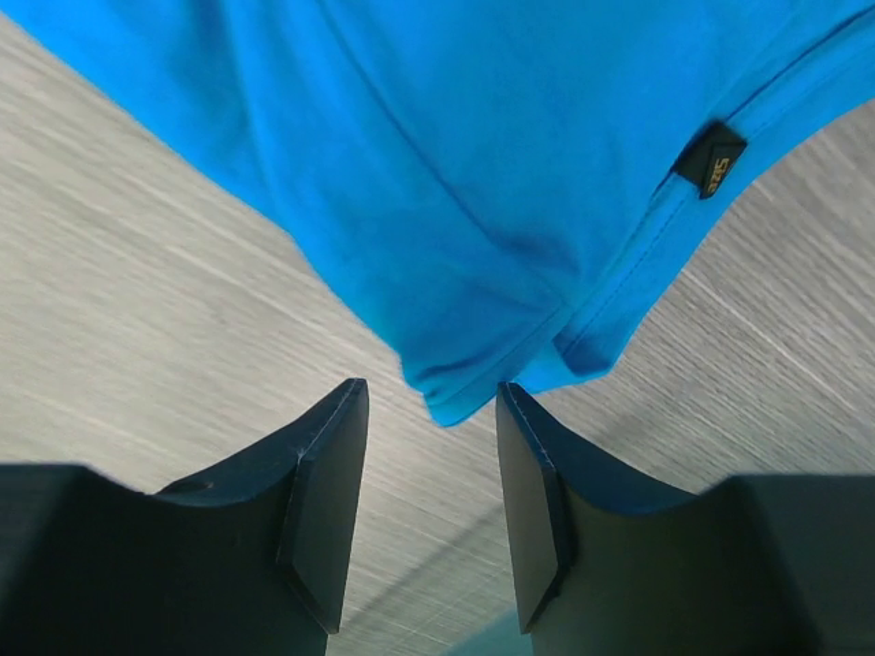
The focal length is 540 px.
If one arm comes in from the left edge of the photo and another from the right, which arm is farther from the small black tag at <708, 157>, left or right?
(A) left (B) right

A

Of left or right, which half of the picture lacks the small black tag at <708, 157>?
(A) left (B) right

A

